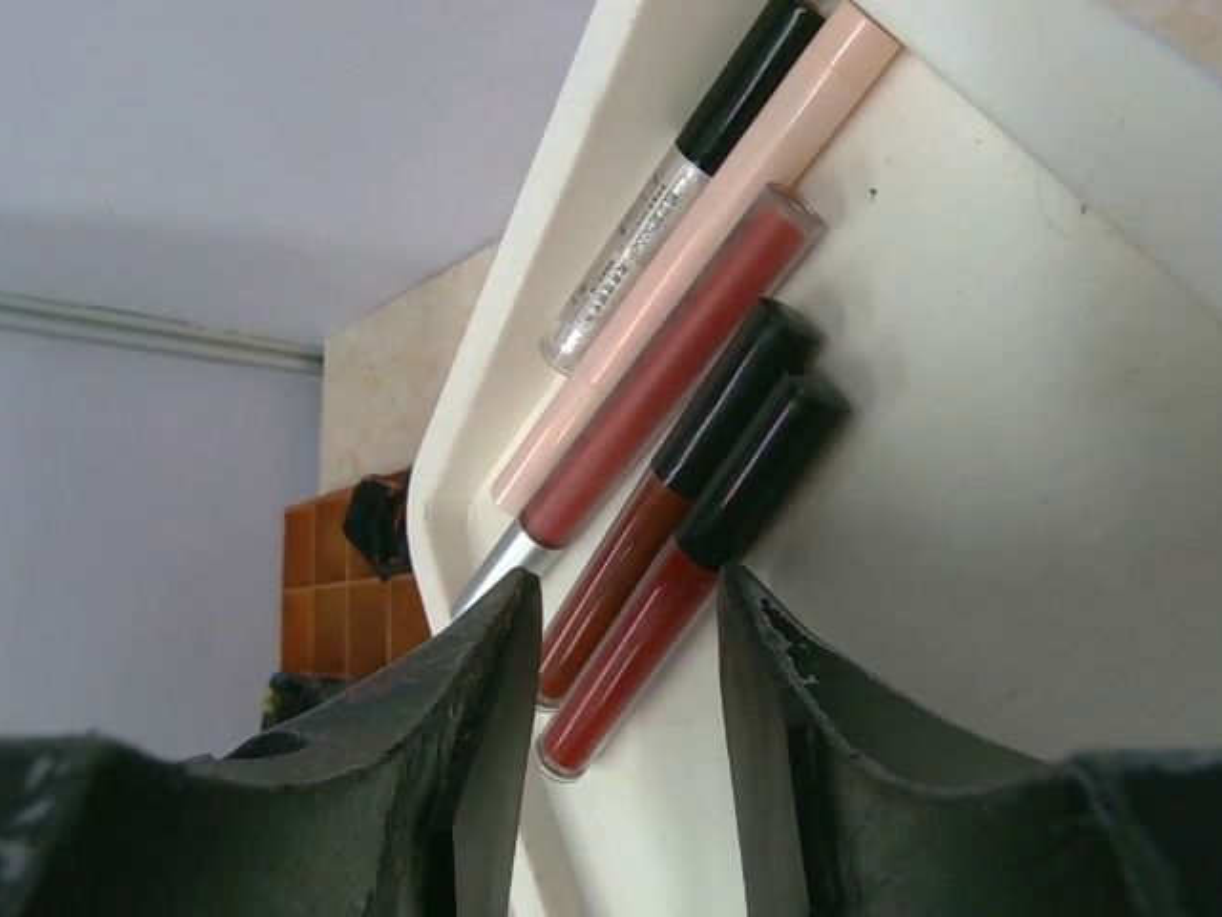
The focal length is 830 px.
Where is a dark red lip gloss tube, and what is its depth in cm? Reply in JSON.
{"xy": [789, 434], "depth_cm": 14.0}
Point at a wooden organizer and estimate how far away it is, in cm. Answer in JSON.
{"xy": [350, 612], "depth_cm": 74.4}
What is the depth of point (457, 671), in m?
0.092
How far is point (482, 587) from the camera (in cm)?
20.2
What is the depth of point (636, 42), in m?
0.150
